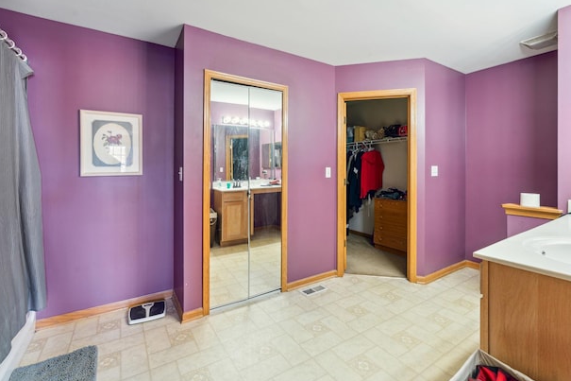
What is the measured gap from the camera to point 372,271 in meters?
3.24

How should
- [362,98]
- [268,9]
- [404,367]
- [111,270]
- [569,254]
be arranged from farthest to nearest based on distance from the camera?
[362,98]
[111,270]
[268,9]
[404,367]
[569,254]

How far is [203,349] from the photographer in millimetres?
1847

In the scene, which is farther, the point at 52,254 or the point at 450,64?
the point at 450,64

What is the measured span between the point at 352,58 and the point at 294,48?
64 centimetres

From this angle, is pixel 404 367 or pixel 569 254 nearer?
pixel 569 254

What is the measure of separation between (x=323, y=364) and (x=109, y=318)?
1.77 meters

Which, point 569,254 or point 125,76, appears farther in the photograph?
point 125,76

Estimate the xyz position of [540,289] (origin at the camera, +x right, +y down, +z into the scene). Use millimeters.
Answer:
(855, 333, 928)

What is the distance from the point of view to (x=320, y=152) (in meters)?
2.97

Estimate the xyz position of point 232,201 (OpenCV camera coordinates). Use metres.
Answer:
(-0.49, 0.10, 2.52)

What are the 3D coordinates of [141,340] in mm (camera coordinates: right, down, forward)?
(-1025, 1064, 1944)

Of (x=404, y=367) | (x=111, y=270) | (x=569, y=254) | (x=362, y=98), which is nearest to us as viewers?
(x=569, y=254)

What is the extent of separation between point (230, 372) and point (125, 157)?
6.25 feet

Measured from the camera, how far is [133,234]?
8.05 ft

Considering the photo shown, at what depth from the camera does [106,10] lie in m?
2.00

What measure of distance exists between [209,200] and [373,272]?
208 centimetres

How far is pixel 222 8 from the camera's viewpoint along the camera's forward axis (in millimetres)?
1973

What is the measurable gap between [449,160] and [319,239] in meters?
1.77

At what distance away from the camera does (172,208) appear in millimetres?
2623

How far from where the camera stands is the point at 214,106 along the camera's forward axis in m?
2.33

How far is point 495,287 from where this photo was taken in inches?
41.1

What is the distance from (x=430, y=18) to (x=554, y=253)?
6.03ft
